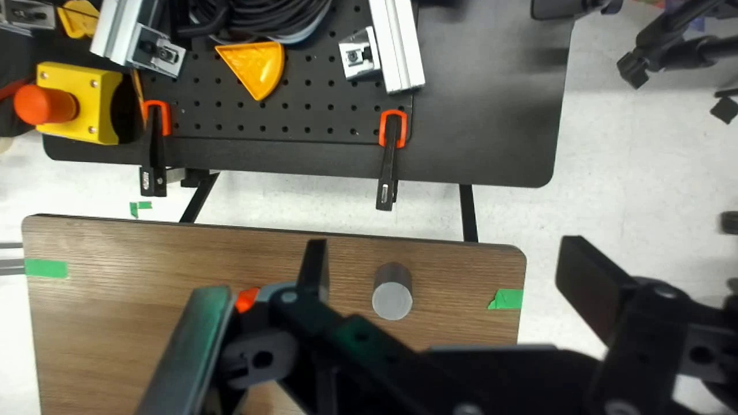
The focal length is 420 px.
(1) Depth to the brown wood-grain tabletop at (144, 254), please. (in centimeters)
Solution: 52.8 centimeters
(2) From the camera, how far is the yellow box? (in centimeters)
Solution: 47.3 centimeters
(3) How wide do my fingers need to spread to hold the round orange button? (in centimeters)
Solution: 3.6 centimeters
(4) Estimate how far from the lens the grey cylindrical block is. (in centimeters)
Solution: 44.3 centimeters
